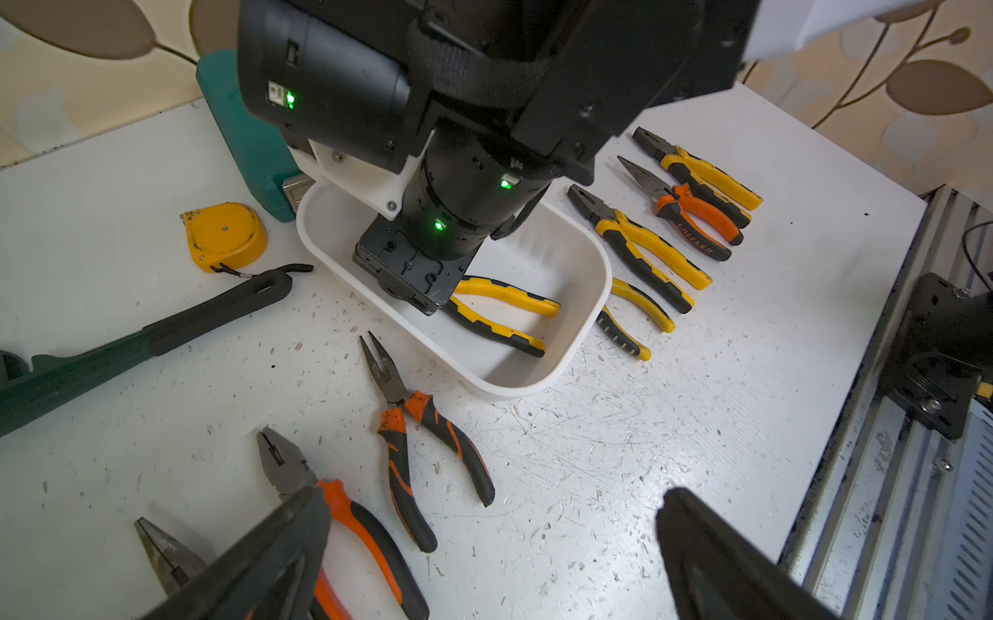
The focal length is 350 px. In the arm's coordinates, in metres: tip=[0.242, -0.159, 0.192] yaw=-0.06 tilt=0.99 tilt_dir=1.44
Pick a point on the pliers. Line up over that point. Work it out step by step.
Pliers: at (408, 401)
Where the gripper would land: (467, 511)
Offset right in the image ≈ -0.049 m
Offset up in the image ≈ 0.069 m
Image right, in the arm's axes = (cos(yaw), sin(yaw)) = (cos(-0.06), sin(-0.06)) = (0.998, -0.060)
Image up, in the arm's axes = (-sin(yaw), cos(yaw)) = (0.060, 0.998)
Move = offset right * image right + offset up * image up = -0.049 * (0.998, -0.060) + 0.069 * (0.060, 0.998) = (-0.045, 0.072) m
Target = tip + move = (0.242, -0.159) + (-0.045, 0.072) = (0.197, -0.087) m
Distance to move = sqrt((-0.045)^2 + 0.072^2) = 0.085 m
Lined up before moving (within 0.02 m)? 0.085 >= 0.02, so no
